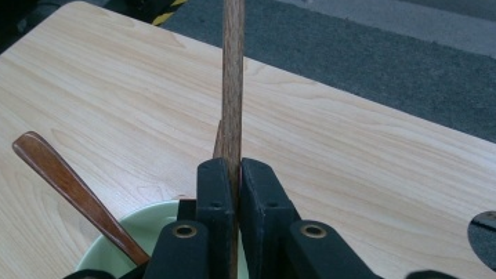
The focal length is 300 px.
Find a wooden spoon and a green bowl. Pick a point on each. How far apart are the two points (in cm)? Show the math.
Wooden spoon: at (31, 147), depth ≈ 16.5 cm
Green bowl: at (104, 257), depth ≈ 18.2 cm
Offset across the image ≈ 7.5 cm
Depth offset = 18.2 - 16.5 = 1.7 cm
Straight-line distance = √(offset across the image² + depth offset²) = √(7.5² + 1.7²) = 7.7 cm
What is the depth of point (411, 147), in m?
0.26
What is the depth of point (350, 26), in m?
1.18
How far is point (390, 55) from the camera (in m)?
1.09
